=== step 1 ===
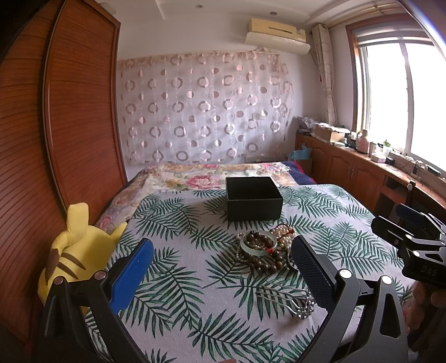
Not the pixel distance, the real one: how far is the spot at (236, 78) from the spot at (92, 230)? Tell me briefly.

roughly 214.3 cm

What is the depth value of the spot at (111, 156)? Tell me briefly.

Somewhere near 106.6 cm.

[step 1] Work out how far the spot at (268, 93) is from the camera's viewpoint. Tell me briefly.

I'd estimate 192.2 cm.

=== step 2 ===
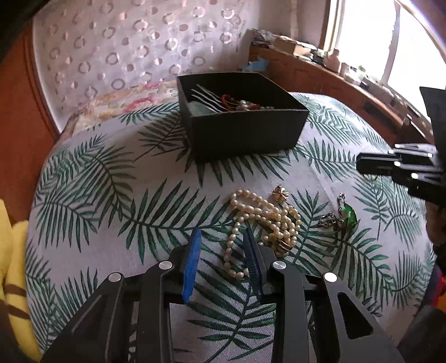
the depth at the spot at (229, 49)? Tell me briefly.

The depth is 151.3 cm.

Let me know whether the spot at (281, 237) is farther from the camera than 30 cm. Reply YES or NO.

NO.

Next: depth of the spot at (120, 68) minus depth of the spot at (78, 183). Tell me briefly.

About 105.4 cm further away.

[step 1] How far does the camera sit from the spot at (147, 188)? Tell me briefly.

Somewhere near 109.5 cm.

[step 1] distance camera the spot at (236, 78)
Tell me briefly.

Around 181.8 cm.

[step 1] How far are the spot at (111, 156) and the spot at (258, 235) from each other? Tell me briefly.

Around 121.0 cm, point to point.

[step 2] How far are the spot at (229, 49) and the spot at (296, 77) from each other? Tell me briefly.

About 88.6 cm.

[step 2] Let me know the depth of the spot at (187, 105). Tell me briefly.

About 14.2 cm.

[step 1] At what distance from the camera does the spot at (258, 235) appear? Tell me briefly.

Looks like 32.0 cm.

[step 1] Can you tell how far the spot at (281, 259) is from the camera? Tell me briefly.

Estimated at 27.4 cm.

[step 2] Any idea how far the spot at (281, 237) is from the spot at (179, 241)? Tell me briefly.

roughly 7.9 cm

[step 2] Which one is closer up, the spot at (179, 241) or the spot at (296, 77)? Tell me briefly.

The spot at (179, 241) is nearer.

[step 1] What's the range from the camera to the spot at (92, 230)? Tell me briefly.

Approximately 48.4 cm.

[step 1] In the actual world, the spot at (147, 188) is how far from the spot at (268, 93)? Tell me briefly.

185.6 cm

